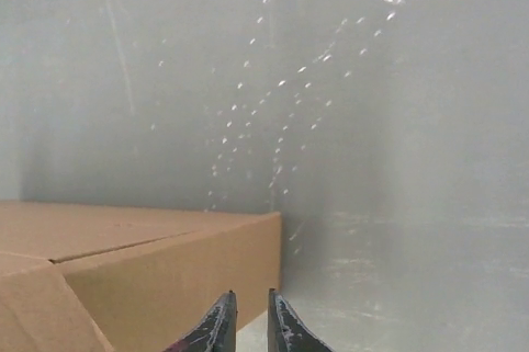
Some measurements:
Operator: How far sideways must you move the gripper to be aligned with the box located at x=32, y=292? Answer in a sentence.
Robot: Relative to the jaws, the side-to-side position of the box located at x=32, y=292 is 0.058 m left.
